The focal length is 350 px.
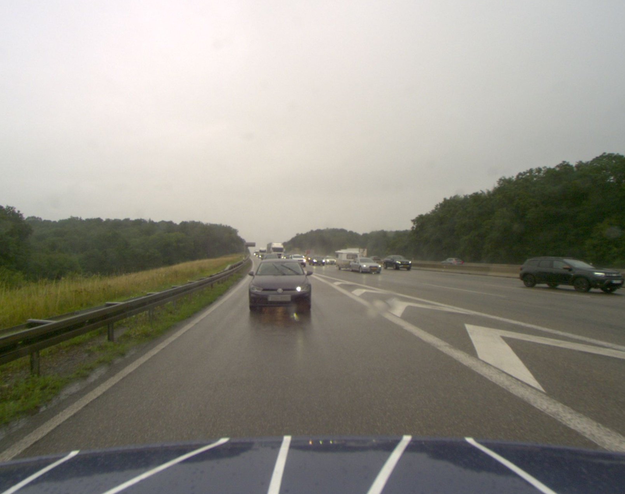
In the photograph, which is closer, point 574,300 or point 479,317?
point 479,317

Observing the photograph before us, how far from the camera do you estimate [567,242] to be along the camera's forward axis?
78627 mm

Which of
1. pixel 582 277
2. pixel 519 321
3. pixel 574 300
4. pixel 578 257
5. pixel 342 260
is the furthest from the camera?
pixel 578 257

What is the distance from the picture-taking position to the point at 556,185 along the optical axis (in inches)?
3123

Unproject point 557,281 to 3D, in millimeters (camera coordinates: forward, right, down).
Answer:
(18313, 11901, 1751)

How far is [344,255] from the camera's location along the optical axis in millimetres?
37980

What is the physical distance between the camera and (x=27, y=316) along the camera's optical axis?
27.8 feet

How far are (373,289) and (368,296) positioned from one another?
249 cm

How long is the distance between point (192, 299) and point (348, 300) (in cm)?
548

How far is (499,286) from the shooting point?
786 inches

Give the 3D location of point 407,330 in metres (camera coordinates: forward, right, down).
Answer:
(7.80, 2.00, 1.81)

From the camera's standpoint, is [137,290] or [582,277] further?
[582,277]

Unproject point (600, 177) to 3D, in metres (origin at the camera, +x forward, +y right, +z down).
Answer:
(71.37, 53.60, -12.89)

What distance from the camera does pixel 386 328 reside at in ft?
26.3

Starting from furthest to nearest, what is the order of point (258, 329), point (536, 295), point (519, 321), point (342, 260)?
1. point (342, 260)
2. point (536, 295)
3. point (519, 321)
4. point (258, 329)

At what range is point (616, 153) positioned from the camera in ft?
243

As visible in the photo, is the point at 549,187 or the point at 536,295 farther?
the point at 549,187

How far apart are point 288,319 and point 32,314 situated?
6.91m

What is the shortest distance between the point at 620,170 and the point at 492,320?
8610cm

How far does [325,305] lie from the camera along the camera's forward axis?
1168cm

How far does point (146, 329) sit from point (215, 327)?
1.53 metres

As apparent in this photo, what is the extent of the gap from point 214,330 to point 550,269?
57.9 feet

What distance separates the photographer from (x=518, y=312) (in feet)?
34.6
